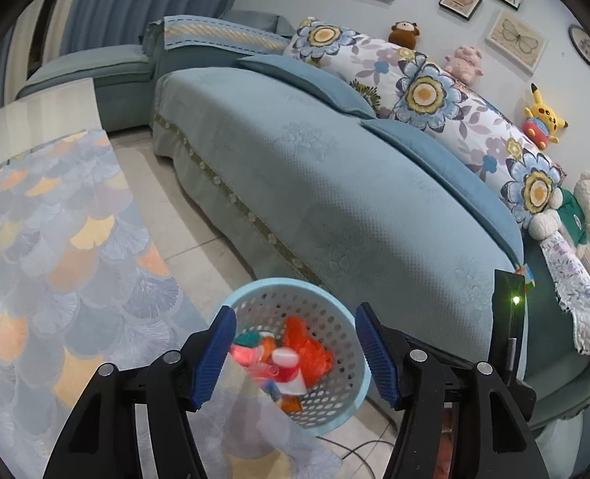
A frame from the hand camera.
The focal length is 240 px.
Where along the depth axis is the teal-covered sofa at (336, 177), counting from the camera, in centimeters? 42.6 cm
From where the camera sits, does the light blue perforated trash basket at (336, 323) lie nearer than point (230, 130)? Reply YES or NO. YES
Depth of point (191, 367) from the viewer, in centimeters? 6.6 cm
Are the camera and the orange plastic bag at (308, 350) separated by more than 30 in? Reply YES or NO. NO
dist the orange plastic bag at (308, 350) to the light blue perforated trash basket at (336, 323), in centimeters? 7.4 cm
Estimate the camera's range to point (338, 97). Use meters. 0.710 m
